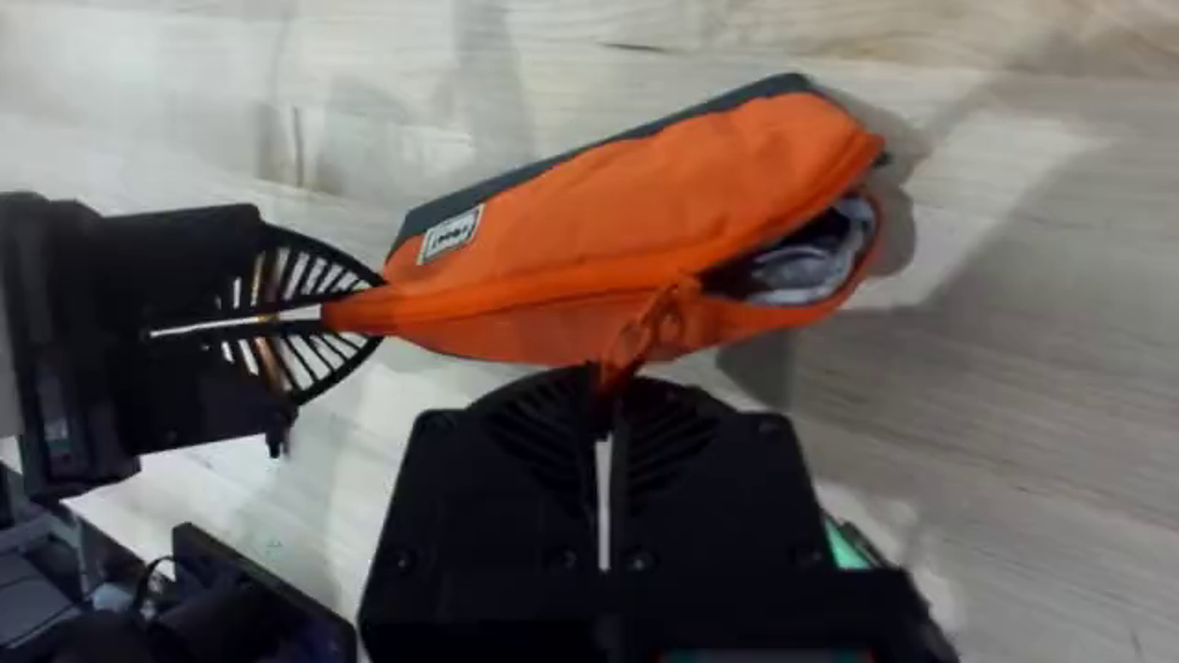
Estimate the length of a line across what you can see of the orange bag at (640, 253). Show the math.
Actual span ≈ 16.4 cm
Endpoints: (409, 338), (866, 172)
Span in pixels = sqrt((866 - 409)^2 + (338 - 172)^2) = 486 px
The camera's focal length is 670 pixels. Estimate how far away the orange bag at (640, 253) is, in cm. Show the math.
Distance = focal length * actual span / span in pixels = 670 * 16.4 / 486 = 22.6 cm
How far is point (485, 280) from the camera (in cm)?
23.2
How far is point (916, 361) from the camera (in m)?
0.253
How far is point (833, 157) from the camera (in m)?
0.194
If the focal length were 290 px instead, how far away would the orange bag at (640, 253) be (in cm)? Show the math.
Distance = focal length * actual span / span in pixels = 290 * 16.4 / 486 = 9.8 cm
